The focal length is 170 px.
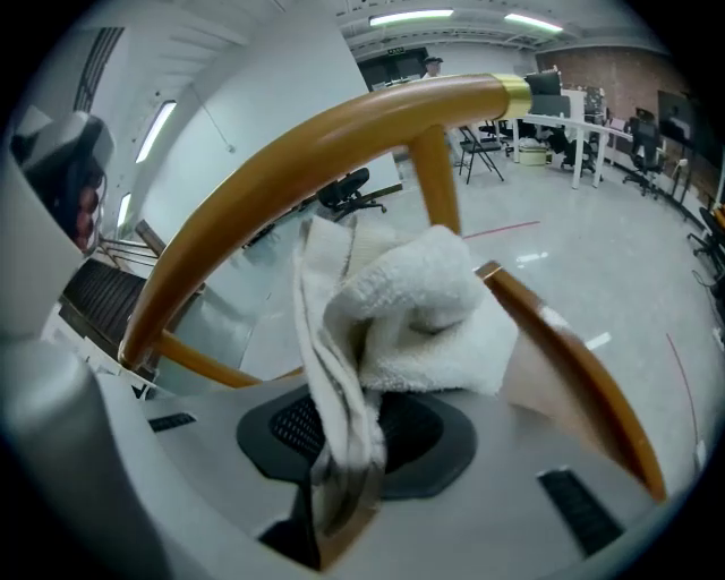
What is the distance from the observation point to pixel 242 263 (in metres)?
1.931

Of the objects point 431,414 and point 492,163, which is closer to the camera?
point 431,414

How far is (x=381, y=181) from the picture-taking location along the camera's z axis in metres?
2.028

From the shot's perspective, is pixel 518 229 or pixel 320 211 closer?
pixel 518 229

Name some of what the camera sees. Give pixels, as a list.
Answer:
- cloth (418, 306)
- rail (317, 147)

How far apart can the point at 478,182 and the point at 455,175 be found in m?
0.462

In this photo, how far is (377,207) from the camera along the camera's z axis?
6.395 ft

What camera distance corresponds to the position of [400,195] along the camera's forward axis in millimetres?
1986

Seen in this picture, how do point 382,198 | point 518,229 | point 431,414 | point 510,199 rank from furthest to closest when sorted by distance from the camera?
point 382,198 > point 510,199 > point 518,229 > point 431,414

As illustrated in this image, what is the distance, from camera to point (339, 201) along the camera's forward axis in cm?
165.9

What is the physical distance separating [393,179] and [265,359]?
7.722ft

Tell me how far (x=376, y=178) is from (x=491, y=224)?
1531 millimetres

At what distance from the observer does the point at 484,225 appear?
3.605 ft

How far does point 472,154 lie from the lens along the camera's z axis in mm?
1368

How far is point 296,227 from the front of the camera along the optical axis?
2016 millimetres

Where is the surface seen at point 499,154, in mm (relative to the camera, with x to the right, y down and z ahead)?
(2357, -2298, 2046)

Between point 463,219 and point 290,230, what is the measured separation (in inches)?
75.95

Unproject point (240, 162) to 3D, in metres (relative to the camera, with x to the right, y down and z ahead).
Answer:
(-1.722, -1.749, 1.780)
